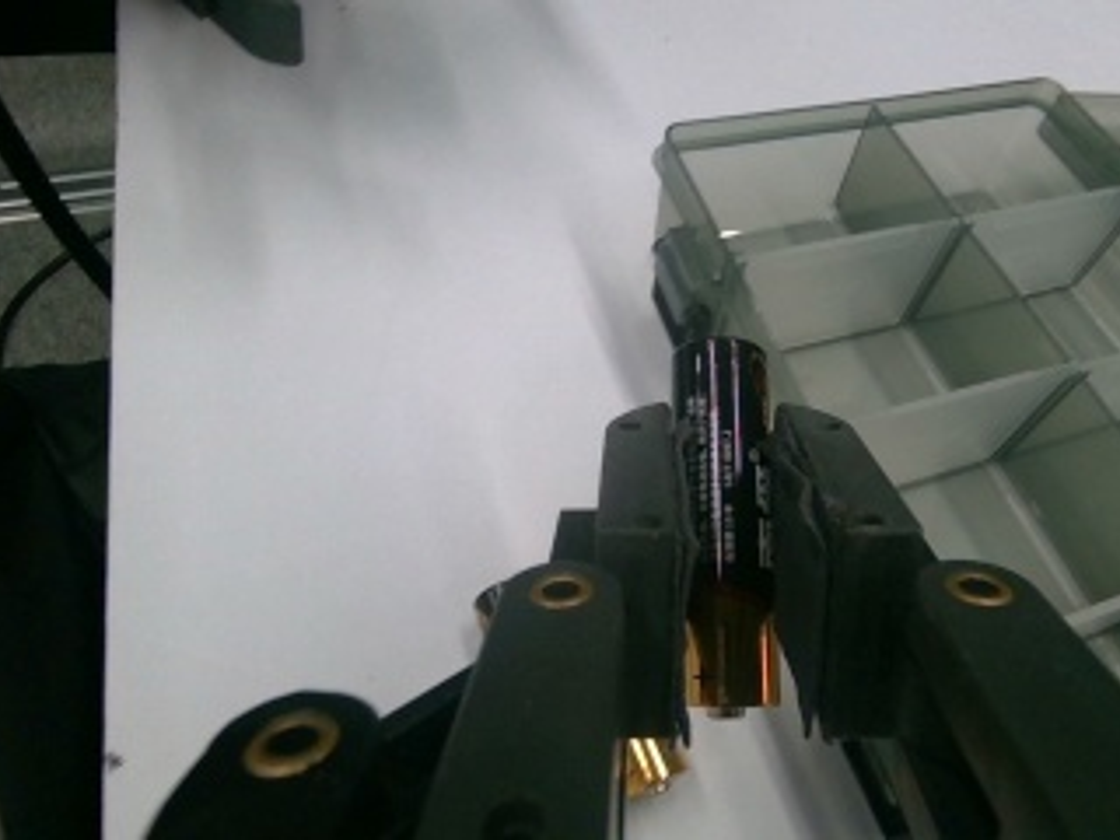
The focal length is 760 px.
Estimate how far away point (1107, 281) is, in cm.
22.9
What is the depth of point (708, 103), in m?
0.28
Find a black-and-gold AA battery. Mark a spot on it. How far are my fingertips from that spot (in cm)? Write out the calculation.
Where the fingertips would meet: at (717, 464), depth ≈ 11.2 cm
Black-and-gold AA battery: at (722, 411), depth ≈ 11.0 cm
Ahead = object depth - fingertip depth = 11.0 - 11.2 = -0.2 cm
Right of the fingertips ≈ 0.1 cm
Down from the fingertips ≈ -0.8 cm
Total distance = √(ahead² + right² + down²) = √((-0.2)² + 0.1² + (-0.8)²) = 0.8 cm
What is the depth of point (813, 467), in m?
0.09
